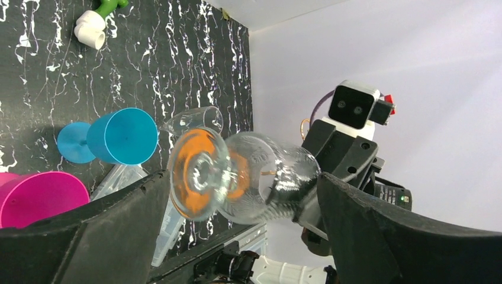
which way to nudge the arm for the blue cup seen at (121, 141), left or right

left

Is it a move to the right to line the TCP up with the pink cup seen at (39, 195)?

no

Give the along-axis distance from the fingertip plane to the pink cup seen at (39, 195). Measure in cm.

7.8 cm

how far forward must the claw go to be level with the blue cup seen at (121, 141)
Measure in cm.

19.6 cm

